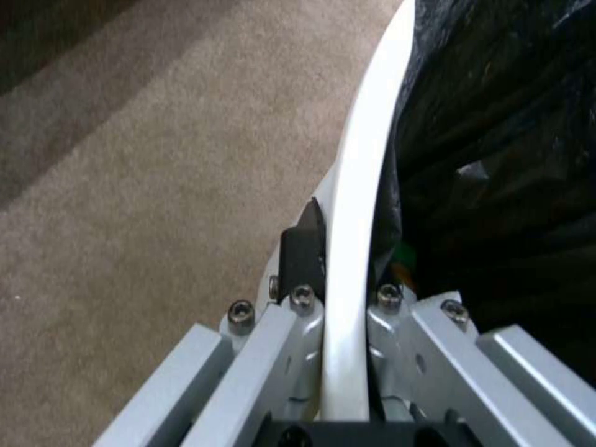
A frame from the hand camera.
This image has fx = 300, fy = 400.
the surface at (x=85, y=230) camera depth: 0.38 meters.
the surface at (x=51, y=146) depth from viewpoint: 0.41 meters.
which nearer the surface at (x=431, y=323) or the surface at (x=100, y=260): The surface at (x=431, y=323).
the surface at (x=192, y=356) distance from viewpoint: 0.07 meters.
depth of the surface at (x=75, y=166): 0.41 meters.
